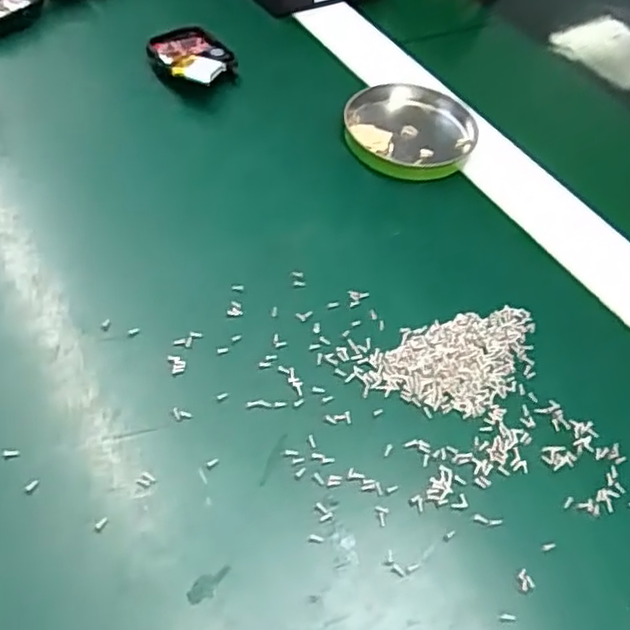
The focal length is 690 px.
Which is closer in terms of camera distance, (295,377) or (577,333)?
(295,377)

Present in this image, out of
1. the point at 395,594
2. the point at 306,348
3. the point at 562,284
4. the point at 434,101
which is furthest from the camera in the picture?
the point at 434,101

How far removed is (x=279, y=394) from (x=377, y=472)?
45 millimetres

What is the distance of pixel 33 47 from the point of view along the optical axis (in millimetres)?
378

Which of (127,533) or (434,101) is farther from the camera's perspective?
(434,101)

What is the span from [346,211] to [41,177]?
142mm

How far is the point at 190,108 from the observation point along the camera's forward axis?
14.02 inches

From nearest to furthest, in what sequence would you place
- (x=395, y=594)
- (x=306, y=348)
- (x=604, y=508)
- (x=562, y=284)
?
1. (x=395, y=594)
2. (x=604, y=508)
3. (x=306, y=348)
4. (x=562, y=284)

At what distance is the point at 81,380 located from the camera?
9.80 inches

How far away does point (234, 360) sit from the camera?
260mm

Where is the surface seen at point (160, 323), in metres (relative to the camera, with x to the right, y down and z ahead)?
(-0.059, 0.003, 0.266)

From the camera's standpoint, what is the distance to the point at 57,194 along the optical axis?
316 millimetres

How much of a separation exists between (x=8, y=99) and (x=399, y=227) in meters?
0.206

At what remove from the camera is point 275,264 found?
11.54 inches

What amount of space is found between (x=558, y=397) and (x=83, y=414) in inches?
6.83

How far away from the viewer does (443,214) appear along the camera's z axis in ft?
1.058

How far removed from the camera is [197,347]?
26.2 centimetres

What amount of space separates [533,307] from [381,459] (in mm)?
100

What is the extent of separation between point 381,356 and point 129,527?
0.108 metres

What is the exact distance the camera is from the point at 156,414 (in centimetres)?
24.3

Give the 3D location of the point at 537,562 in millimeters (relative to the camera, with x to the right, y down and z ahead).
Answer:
(71, 79, 221)

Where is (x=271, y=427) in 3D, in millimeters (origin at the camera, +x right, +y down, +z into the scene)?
(-15, 40, 243)

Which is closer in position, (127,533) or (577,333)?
(127,533)
